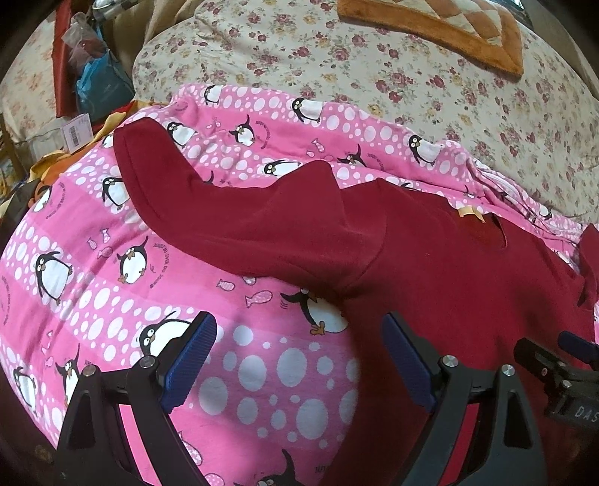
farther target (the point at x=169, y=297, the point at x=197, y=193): point at x=197, y=193
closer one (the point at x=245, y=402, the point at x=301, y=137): point at x=245, y=402
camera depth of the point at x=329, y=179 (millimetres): 208
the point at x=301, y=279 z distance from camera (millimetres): 158
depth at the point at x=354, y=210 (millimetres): 228
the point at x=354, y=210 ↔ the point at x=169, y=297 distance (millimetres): 190
